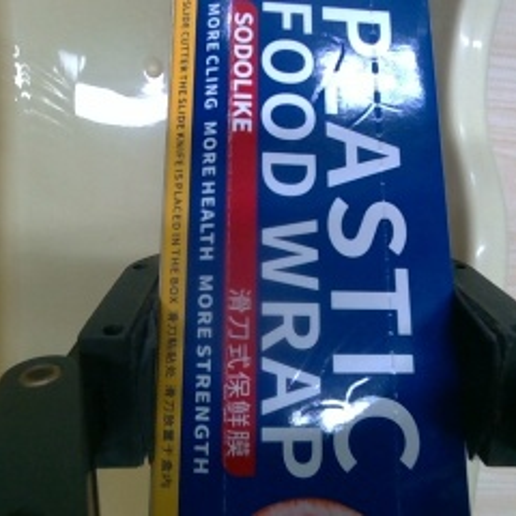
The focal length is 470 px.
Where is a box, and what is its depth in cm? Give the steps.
Location: (308, 411)
Edge pixels: (164, 258), (448, 258)
Size in the image = 448 - 164 = 284 px
Physical size ≈ 5.2 cm
Depth = focal length · physical size / size in the image = 470 · 5.2 / 284 = 8.6 cm
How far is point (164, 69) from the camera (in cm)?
22.7
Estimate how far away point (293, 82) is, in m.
0.092
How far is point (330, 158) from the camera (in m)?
0.089
